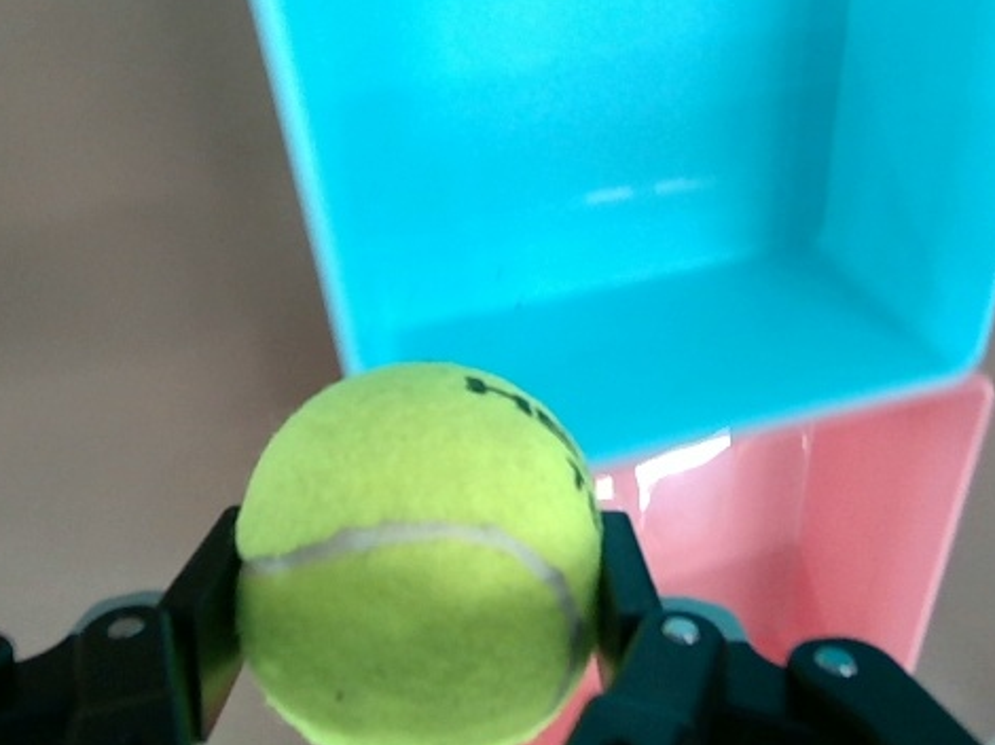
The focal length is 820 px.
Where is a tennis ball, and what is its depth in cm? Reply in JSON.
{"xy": [422, 528], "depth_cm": 11.9}
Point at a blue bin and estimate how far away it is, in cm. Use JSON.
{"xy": [665, 41], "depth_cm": 34.5}
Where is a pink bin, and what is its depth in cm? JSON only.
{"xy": [811, 528], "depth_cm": 50.9}
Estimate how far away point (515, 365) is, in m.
0.34
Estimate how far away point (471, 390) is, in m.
0.14
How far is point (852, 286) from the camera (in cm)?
36.1
